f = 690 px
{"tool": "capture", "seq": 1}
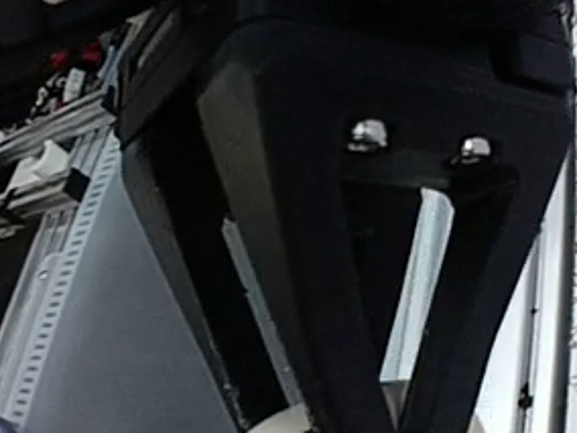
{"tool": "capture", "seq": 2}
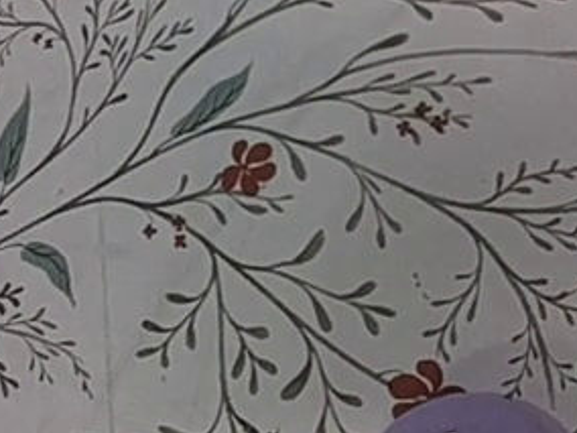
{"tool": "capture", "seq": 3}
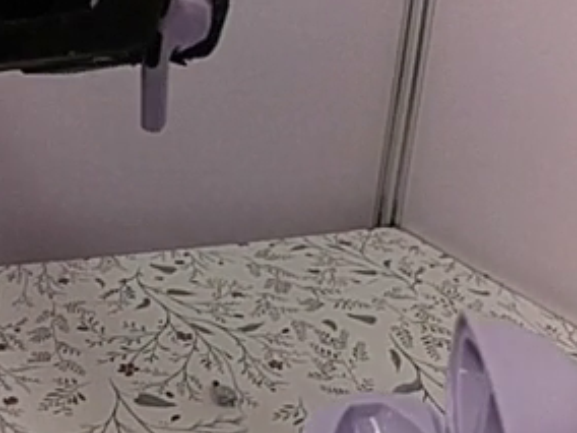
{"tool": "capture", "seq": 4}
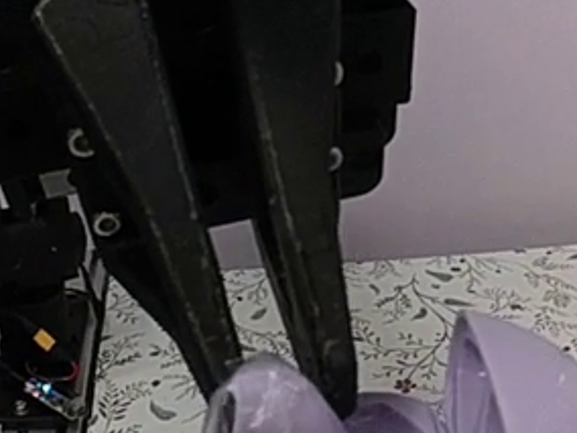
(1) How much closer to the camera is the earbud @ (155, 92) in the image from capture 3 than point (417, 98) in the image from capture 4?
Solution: 617 millimetres
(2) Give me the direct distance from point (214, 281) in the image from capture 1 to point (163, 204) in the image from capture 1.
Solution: ~17 millimetres
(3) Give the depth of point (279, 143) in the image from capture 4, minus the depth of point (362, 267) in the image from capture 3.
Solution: -715 millimetres
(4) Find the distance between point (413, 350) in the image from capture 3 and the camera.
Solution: ~637 millimetres
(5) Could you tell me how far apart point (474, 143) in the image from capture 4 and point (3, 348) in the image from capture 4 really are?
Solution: ~561 millimetres
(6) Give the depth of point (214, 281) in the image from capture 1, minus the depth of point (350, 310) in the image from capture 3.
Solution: -574 millimetres
